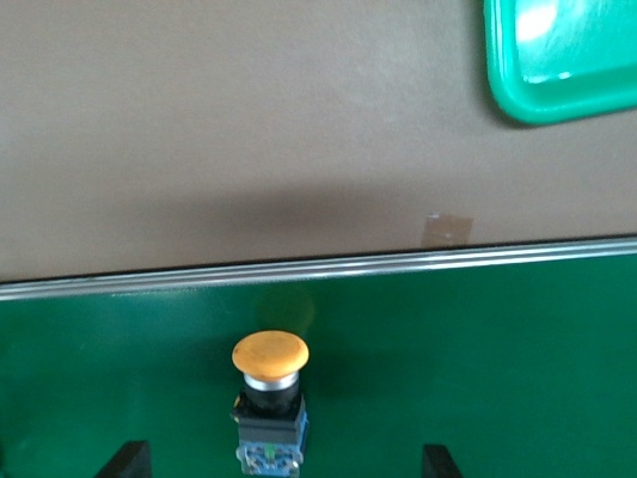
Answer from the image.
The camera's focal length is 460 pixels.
### Let's figure out how wide the yellow-capped button at pixel (268, 355) is. Round it. Spell it out.
four centimetres

### Give the 3D distance separating the yellow-capped button at pixel (268, 355) and the green tray at pixel (565, 59). Round it. Spell it out.
twenty-three centimetres

